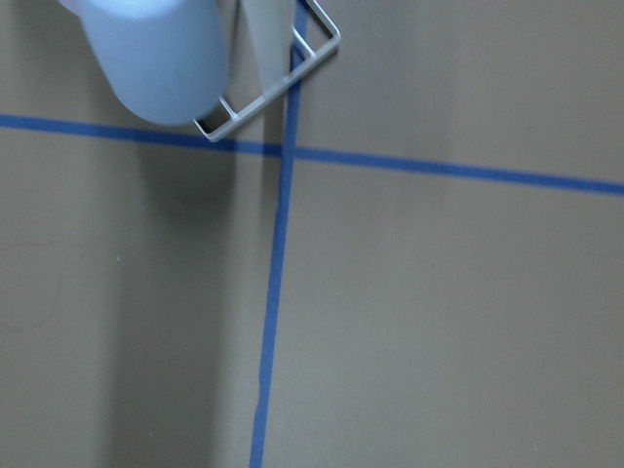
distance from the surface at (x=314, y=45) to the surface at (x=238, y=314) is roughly 8.8 in
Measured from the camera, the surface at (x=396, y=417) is 14.5 in away.
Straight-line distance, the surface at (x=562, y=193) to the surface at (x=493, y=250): 2.9 in.
